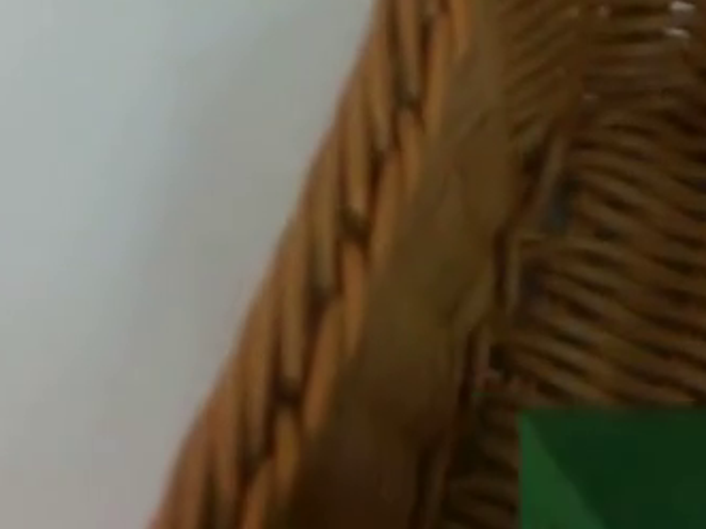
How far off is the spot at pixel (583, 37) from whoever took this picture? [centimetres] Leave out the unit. 23.3
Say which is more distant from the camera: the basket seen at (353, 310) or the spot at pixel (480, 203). spot at pixel (480, 203)
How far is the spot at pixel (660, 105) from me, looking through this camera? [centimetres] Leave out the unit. 24.5
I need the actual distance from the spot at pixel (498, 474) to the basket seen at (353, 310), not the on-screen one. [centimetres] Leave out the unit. 6.0
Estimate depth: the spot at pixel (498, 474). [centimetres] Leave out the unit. 21.9
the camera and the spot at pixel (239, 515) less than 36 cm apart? Yes.
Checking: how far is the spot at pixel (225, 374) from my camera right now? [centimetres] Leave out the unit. 16.7
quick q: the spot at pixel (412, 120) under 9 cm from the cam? No.
